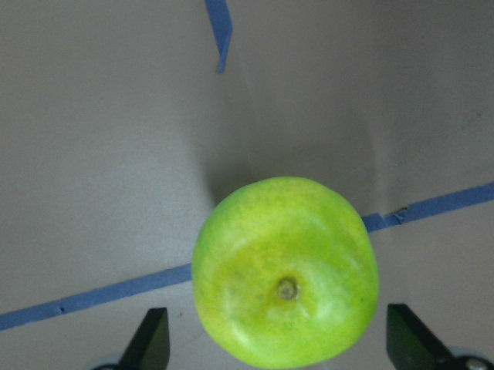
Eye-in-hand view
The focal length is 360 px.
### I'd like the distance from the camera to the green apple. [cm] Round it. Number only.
14

